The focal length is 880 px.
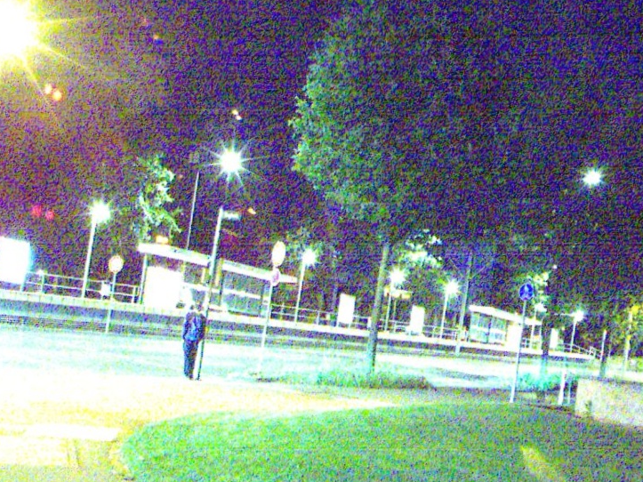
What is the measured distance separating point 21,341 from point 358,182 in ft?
36.2

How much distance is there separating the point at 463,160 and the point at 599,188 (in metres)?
14.7

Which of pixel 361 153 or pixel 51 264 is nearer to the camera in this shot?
pixel 361 153

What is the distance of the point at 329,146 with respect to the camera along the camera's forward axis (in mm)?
24969

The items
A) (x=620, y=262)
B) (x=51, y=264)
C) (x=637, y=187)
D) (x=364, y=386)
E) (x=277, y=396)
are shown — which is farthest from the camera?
(x=51, y=264)

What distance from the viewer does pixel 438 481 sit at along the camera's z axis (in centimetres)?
634

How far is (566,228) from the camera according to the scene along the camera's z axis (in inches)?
1389

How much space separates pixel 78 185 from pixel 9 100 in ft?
67.8

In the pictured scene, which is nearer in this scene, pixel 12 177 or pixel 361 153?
pixel 361 153

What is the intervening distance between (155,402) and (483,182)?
13269 millimetres

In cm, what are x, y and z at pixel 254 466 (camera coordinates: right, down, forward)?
(-55, 180, 716)

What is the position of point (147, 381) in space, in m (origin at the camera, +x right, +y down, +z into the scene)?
(-3.54, 2.75, 17.82)

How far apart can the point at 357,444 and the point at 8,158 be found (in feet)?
228

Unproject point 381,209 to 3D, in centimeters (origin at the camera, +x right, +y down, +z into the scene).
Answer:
(166, -81, 2435)

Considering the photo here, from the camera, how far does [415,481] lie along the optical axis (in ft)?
20.9

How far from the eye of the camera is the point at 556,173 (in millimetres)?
35851

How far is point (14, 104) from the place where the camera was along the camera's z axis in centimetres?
7263

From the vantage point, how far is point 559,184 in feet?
113

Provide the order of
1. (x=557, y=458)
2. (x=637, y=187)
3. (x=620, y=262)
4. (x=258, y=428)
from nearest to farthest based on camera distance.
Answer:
(x=557, y=458), (x=258, y=428), (x=620, y=262), (x=637, y=187)

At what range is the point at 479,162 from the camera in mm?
23090

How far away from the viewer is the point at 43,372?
17.3 m

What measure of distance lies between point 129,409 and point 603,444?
683 centimetres
